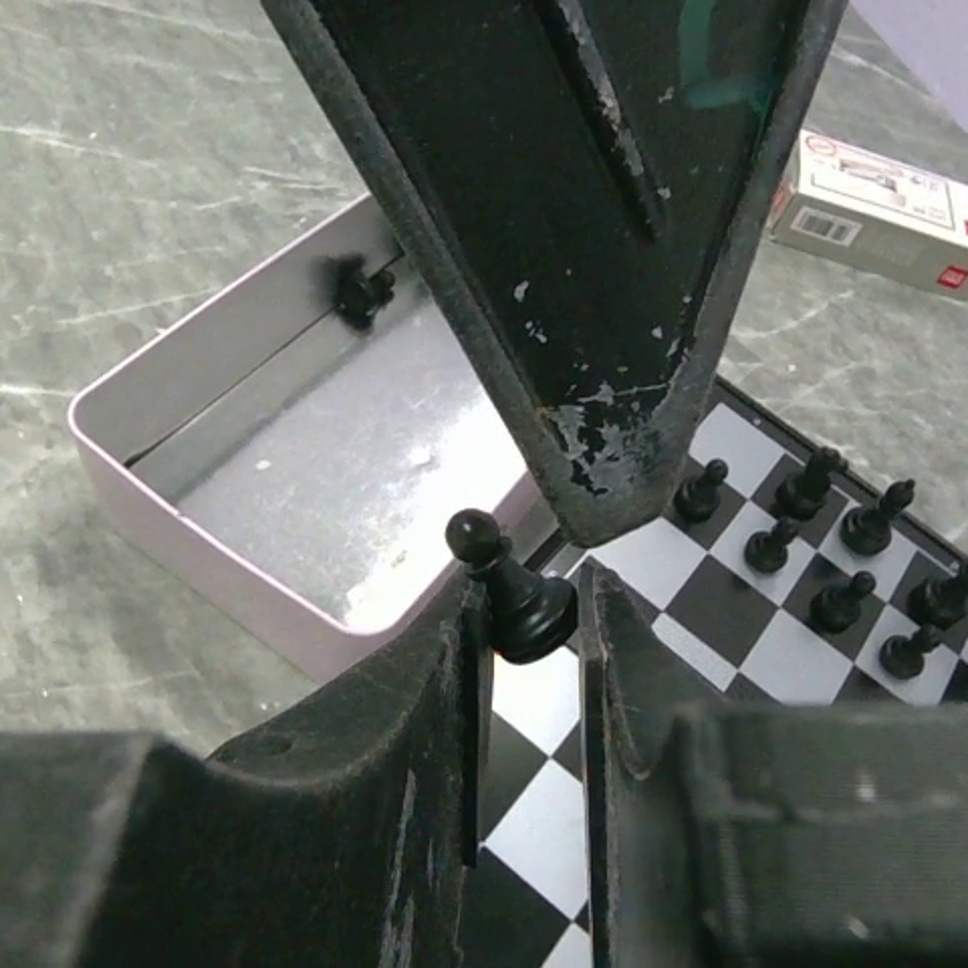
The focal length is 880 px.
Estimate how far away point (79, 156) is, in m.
0.365
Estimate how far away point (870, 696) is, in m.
0.299
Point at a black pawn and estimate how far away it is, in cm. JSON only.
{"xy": [531, 603], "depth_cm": 13.3}
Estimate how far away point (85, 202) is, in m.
0.352
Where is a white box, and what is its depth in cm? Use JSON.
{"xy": [882, 216], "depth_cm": 43.3}
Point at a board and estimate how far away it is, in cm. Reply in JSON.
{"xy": [727, 614], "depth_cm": 30.3}
